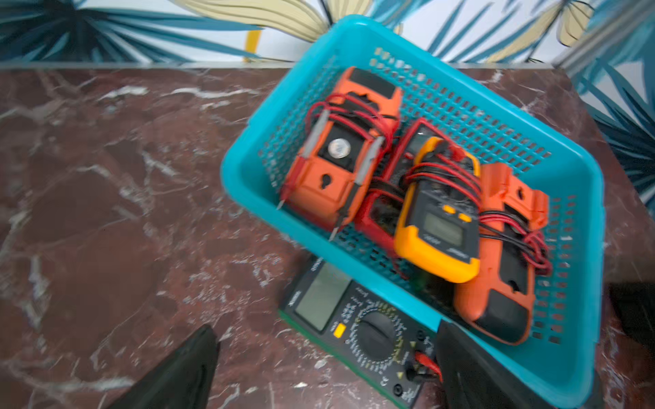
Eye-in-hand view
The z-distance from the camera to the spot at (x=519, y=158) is 303 mm.
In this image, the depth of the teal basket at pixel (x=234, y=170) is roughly 193 mm.
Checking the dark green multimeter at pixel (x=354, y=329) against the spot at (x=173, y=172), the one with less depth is the dark green multimeter at pixel (x=354, y=329).
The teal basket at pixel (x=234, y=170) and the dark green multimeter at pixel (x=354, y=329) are 193 mm apart.
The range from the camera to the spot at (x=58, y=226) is 251 mm.
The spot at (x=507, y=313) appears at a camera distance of 212 mm.
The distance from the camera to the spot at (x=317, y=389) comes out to 245 mm.
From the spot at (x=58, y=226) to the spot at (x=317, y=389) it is 327 mm.
